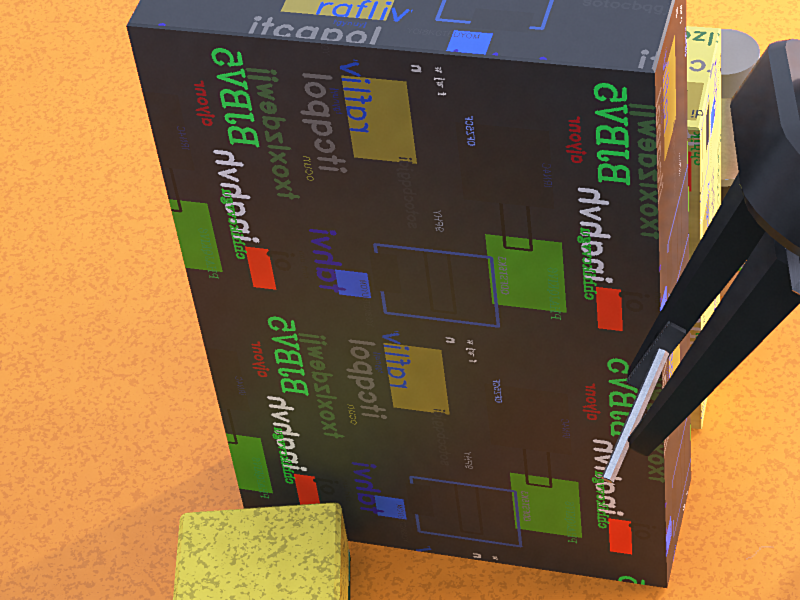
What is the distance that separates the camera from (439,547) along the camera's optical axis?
894mm

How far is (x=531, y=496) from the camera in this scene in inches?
33.63

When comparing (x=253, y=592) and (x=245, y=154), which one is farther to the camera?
(x=253, y=592)

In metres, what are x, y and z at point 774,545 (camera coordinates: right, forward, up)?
(0.152, 0.885, -0.099)

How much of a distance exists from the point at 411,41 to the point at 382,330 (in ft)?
0.455

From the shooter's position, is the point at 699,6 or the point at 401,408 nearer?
the point at 401,408

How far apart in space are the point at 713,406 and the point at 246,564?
8.61 inches

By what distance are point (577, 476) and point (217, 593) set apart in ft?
0.484

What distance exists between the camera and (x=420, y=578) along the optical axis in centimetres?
89.2

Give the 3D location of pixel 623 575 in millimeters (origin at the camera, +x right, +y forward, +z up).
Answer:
(90, 876, -110)

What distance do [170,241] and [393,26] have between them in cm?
35.7

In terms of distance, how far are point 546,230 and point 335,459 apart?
0.169 m

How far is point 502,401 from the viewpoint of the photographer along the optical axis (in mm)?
817

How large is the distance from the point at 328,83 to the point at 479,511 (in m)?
0.222

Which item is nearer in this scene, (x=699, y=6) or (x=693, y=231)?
(x=693, y=231)

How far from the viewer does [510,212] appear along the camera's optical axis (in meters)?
0.744

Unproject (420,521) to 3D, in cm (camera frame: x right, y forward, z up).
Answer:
(0.8, 88.5, -9.0)

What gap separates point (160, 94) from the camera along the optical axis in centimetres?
74.7

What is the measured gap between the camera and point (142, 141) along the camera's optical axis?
1.100m

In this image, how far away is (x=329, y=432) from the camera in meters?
0.858

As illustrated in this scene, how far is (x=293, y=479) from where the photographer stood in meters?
0.887

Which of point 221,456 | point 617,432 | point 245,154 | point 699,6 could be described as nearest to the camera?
point 245,154

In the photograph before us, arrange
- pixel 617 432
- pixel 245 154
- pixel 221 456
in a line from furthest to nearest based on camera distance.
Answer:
pixel 221 456
pixel 617 432
pixel 245 154
